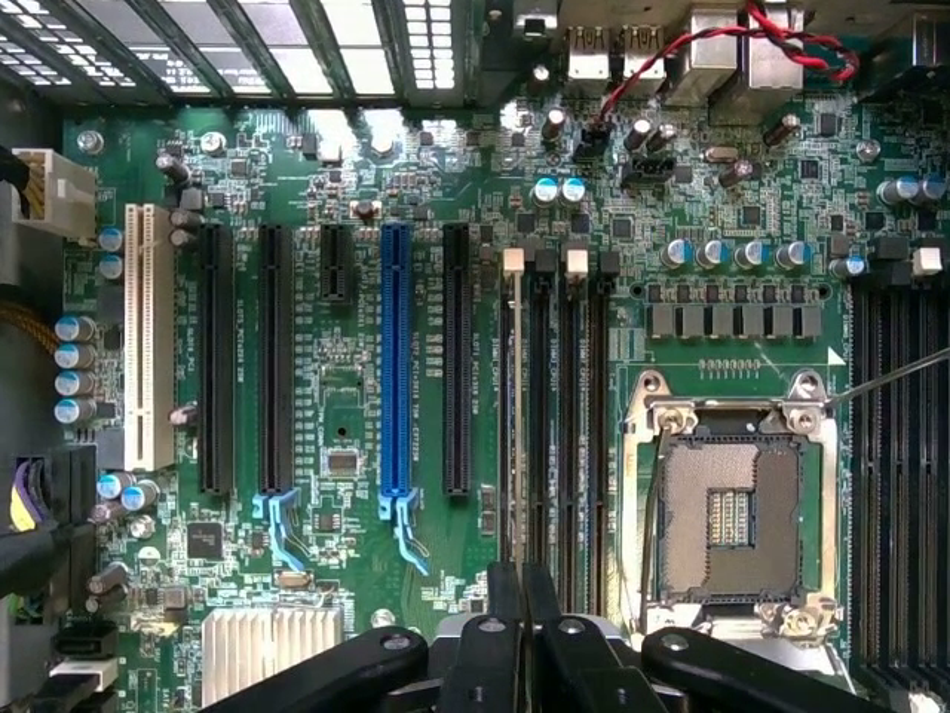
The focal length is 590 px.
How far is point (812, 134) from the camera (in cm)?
20.5
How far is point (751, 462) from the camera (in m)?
0.203
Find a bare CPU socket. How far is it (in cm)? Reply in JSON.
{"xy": [732, 513], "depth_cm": 20.4}
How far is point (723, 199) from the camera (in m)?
0.205
